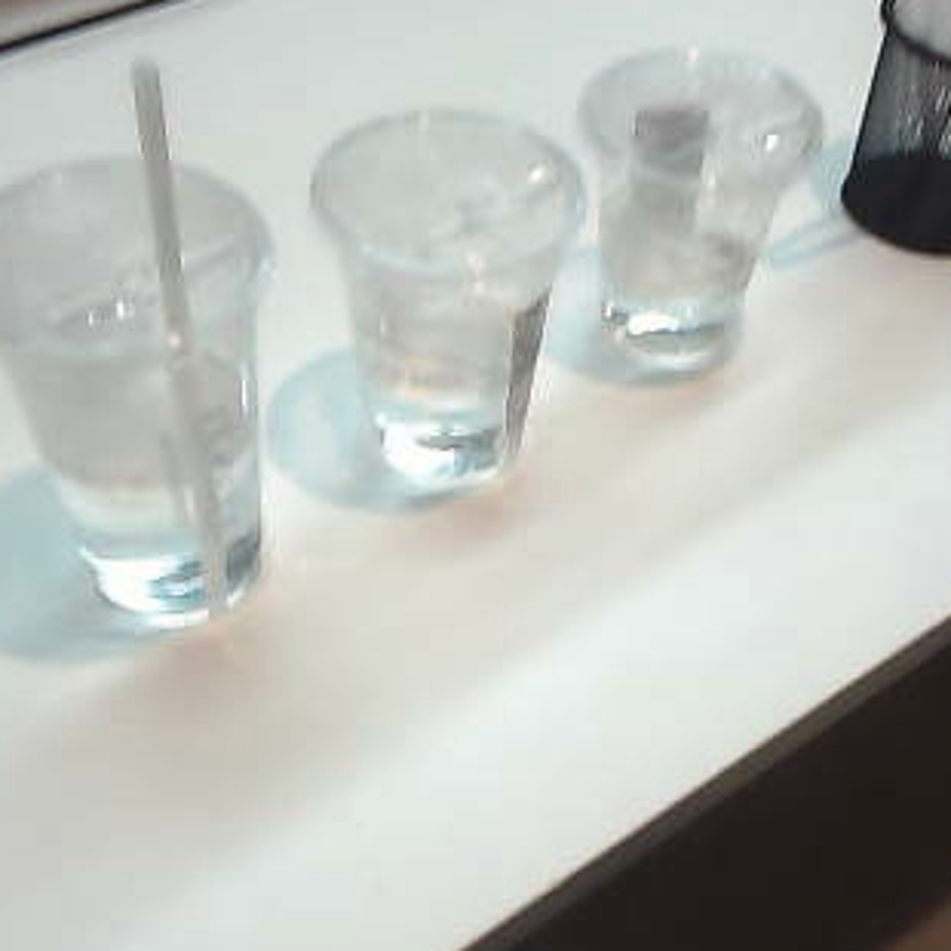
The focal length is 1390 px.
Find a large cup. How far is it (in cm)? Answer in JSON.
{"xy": [142, 424], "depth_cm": 43.0}
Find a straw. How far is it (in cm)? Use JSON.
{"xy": [185, 363], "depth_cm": 41.8}
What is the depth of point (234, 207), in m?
0.434
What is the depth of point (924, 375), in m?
0.618
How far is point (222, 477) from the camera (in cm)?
47.0
